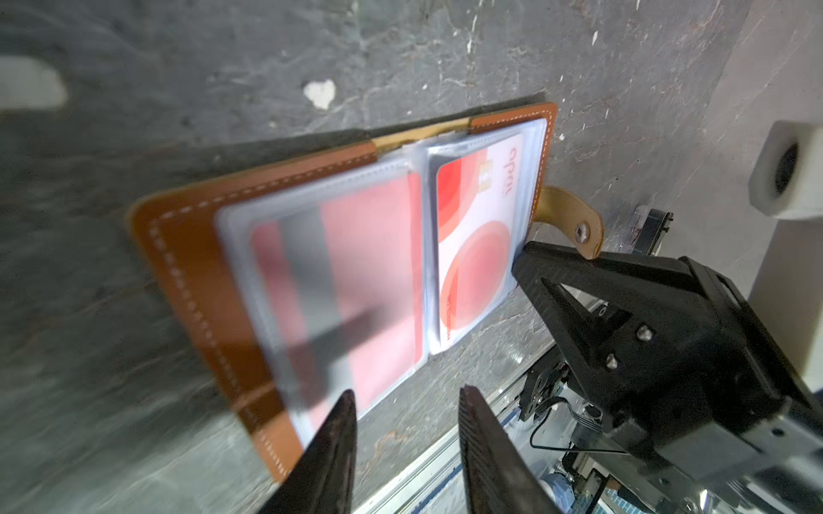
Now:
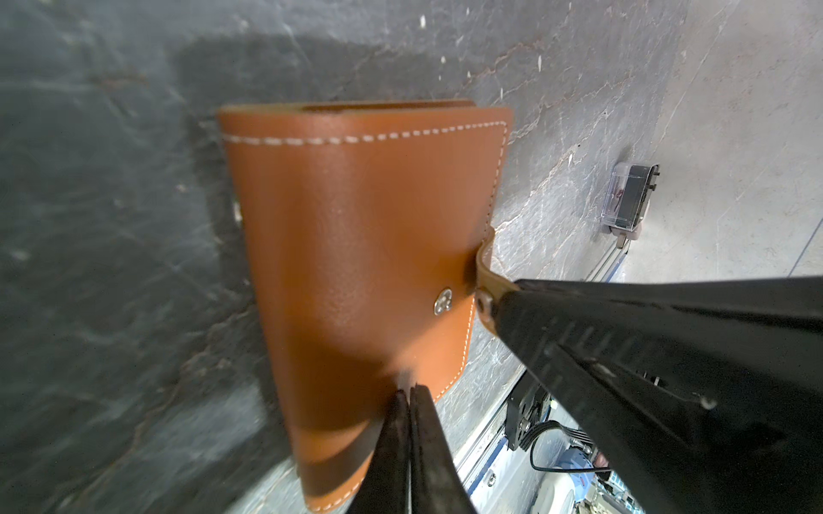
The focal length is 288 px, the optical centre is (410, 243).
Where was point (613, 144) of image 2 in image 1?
[639, 188]
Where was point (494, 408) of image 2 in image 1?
[515, 375]
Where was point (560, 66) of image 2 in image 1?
[617, 118]
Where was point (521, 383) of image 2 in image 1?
[543, 360]
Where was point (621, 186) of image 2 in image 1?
[640, 224]
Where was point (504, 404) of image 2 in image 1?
[525, 375]
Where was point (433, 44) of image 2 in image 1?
[561, 91]
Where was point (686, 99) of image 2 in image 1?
[702, 168]
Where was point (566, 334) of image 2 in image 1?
moved
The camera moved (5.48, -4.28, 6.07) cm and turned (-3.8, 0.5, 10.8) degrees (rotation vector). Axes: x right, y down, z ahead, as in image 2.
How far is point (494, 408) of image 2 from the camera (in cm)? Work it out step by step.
In image 1: (515, 375)
Lens distortion: small, but non-square pixels can throw off triangulation
Depth ≈ 21.8 cm
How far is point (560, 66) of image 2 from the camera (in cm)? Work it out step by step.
In image 1: (617, 118)
Lens distortion: small, but non-square pixels can throw off triangulation
Depth ≈ 14.2 cm
